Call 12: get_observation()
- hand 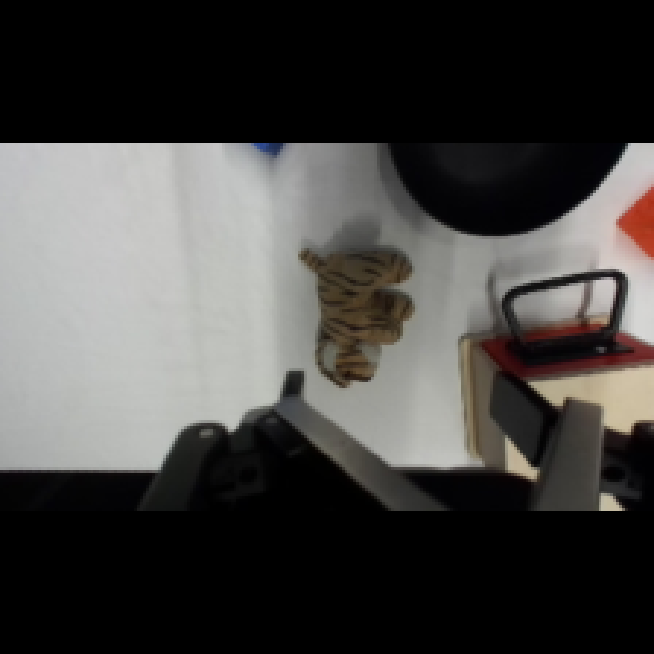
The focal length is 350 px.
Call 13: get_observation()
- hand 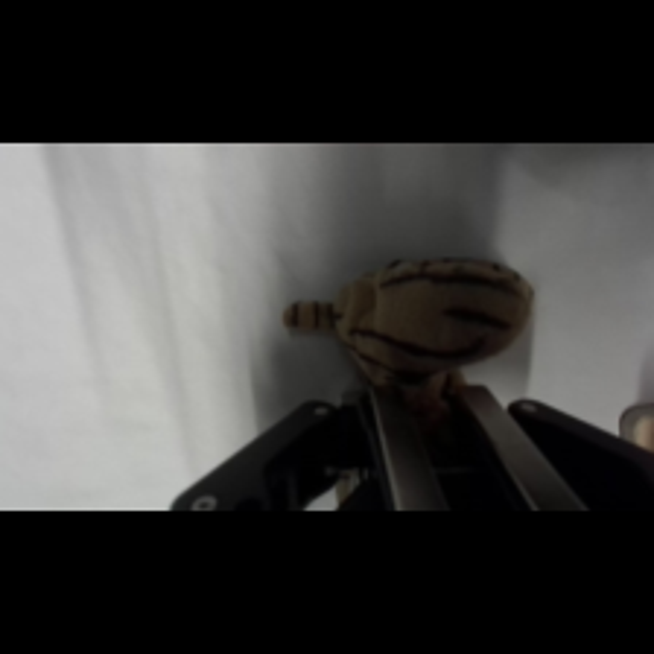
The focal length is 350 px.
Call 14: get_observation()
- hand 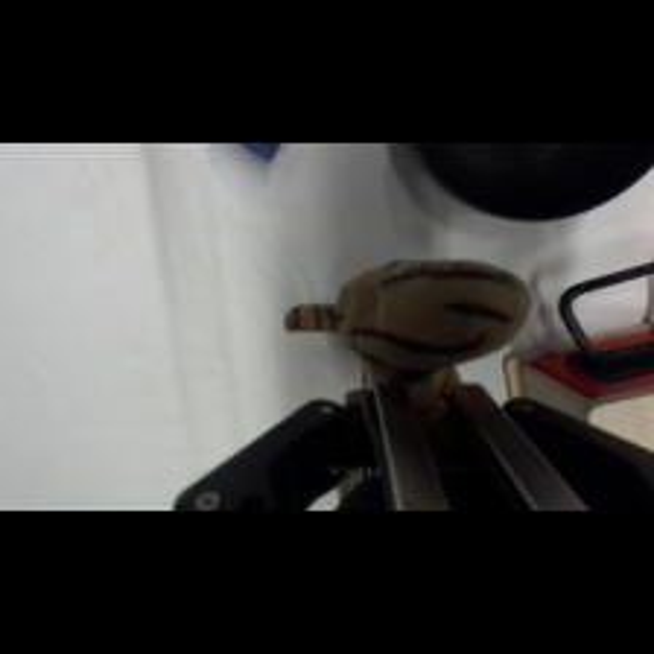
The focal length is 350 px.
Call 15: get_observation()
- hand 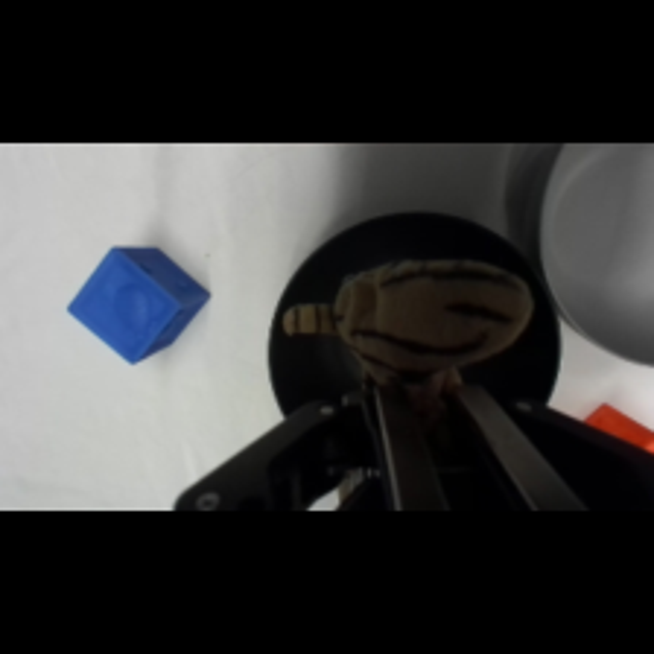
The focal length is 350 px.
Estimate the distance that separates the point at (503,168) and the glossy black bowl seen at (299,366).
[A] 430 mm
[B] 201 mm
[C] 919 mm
[B]

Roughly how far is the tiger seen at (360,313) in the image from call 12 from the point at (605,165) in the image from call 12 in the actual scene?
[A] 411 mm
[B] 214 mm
[B]

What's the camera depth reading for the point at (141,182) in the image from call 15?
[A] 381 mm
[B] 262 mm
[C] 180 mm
[B]

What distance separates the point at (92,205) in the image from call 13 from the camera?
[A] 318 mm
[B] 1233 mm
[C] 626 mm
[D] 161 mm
[D]

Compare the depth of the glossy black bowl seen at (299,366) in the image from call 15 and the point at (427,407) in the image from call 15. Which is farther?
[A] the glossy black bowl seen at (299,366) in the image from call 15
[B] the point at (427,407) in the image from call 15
[A]

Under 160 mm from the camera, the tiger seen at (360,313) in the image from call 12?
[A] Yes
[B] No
[B]

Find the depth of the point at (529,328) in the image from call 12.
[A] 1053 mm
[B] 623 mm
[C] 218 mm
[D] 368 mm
[D]

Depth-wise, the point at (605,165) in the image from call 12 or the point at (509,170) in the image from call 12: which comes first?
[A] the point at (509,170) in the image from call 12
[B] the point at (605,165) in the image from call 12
[B]

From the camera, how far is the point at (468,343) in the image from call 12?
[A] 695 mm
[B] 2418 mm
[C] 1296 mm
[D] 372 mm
[D]

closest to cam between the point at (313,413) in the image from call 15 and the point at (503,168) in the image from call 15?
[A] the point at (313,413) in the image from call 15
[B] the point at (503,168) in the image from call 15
[A]

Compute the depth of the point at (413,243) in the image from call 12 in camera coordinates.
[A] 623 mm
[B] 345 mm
[B]

